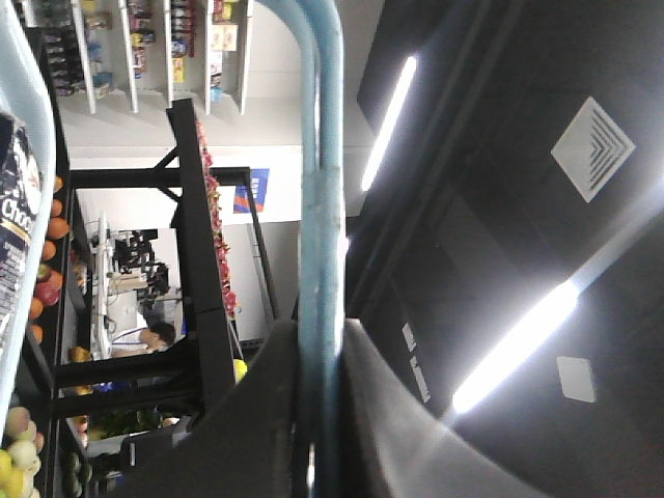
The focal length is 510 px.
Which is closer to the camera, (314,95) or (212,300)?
(314,95)

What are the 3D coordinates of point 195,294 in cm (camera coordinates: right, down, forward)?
(-42.9, 23.3, 177.3)

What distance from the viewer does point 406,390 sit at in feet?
0.29

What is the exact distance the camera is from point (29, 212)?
0.28m

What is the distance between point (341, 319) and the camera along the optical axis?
0.12m

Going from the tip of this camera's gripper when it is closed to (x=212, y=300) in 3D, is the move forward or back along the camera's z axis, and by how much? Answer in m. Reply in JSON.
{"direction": "forward", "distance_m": 1.650}

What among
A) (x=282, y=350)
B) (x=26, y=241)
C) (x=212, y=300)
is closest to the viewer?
(x=282, y=350)

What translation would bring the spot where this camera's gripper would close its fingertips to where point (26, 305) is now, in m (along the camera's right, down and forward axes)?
(-0.177, 0.017, 0.191)

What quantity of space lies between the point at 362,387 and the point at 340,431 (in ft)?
0.06

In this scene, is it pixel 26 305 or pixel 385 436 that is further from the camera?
pixel 26 305

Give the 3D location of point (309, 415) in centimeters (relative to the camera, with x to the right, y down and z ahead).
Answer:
(-0.2, 3.5, 9.6)

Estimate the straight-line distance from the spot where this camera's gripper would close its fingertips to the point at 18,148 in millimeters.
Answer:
243

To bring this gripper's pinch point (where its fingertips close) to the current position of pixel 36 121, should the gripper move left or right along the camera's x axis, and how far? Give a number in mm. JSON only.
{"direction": "left", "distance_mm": 171}

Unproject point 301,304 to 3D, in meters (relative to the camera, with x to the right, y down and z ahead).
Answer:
(-0.004, 0.017, 0.111)

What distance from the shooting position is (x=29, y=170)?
282 mm

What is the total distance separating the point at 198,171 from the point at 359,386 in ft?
7.13

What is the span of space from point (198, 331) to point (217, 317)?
0.240ft

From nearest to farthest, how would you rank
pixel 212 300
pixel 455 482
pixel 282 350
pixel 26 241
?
pixel 455 482 → pixel 282 350 → pixel 26 241 → pixel 212 300

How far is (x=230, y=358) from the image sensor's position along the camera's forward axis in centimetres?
163.5

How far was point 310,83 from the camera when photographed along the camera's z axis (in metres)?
0.10

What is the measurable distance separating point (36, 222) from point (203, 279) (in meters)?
1.56

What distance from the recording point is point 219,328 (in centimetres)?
169.7

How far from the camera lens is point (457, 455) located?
69 millimetres

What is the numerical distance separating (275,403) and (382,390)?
18 mm

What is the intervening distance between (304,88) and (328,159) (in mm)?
17

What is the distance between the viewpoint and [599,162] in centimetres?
325.5

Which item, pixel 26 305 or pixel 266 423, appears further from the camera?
pixel 26 305
